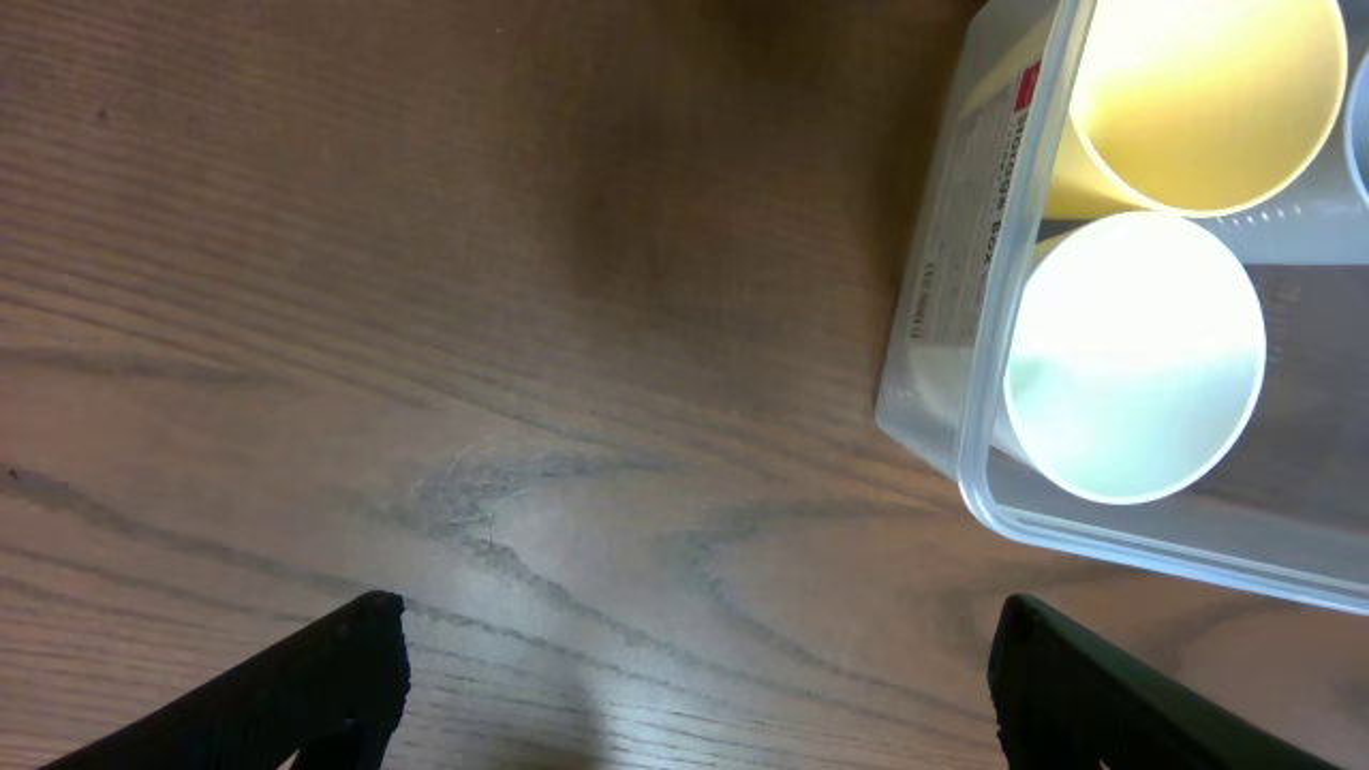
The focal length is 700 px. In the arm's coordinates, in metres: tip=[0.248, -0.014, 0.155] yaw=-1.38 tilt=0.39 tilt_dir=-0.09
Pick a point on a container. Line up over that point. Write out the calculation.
Container: pixel (1263, 531)
Spot straight below the gripper: (636, 448)
Error right in the image: about 0.266 m
Error up in the image: about -0.039 m
Image right, in the arm's axes = (cos(yaw), sin(yaw)) = (cos(-1.38), sin(-1.38)) = (0.190, -0.982)
Image up, in the arm's axes = (-sin(yaw), cos(yaw)) = (0.982, 0.190)
Move = error right * image right + error up * image up = 0.266 * (0.190, -0.982) + (-0.039) * (0.982, 0.190) = (0.012, -0.269) m
New position = tip + move = (0.248, -0.014) + (0.012, -0.269) = (0.260, -0.283) m
Length of the move = sqrt(0.012^2 + (-0.269)^2) = 0.269 m
Lined up to begin with (within 0.02 m)? 0.269 >= 0.02, so no
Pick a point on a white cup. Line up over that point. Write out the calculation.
White cup: pixel (1134, 381)
Spot straight below the gripper: (636, 448)
Error right in the image: about 0.134 m
Error up in the image: about 0.030 m
Image right, in the arm's axes = (cos(yaw), sin(yaw)) = (cos(-1.38), sin(-1.38)) = (0.190, -0.982)
Image up, in the arm's axes = (-sin(yaw), cos(yaw)) = (0.982, 0.190)
Move = error right * image right + error up * image up = 0.134 * (0.190, -0.982) + 0.030 * (0.982, 0.190) = (0.055, -0.126) m
New position = tip + move = (0.248, -0.014) + (0.055, -0.126) = (0.303, -0.140) m
Length of the move = sqrt(0.055^2 + (-0.126)^2) = 0.137 m
Lined up to begin with (within 0.02 m)? 0.137 >= 0.02, so no
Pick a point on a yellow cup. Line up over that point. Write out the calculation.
Yellow cup: pixel (1209, 84)
Spot straight below the gripper: (636, 448)
Error right in the image: about 0.163 m
Error up in the image: about 0.116 m
Image right, in the arm's axes = (cos(yaw), sin(yaw)) = (cos(-1.38), sin(-1.38)) = (0.190, -0.982)
Image up, in the arm's axes = (-sin(yaw), cos(yaw)) = (0.982, 0.190)
Move = error right * image right + error up * image up = 0.163 * (0.190, -0.982) + 0.116 * (0.982, 0.190) = (0.145, -0.138) m
New position = tip + move = (0.248, -0.014) + (0.145, -0.138) = (0.393, -0.152) m
Length of the move = sqrt(0.145^2 + (-0.138)^2) = 0.200 m
Lined up to begin with (within 0.02 m)? 0.200 >= 0.02, so no
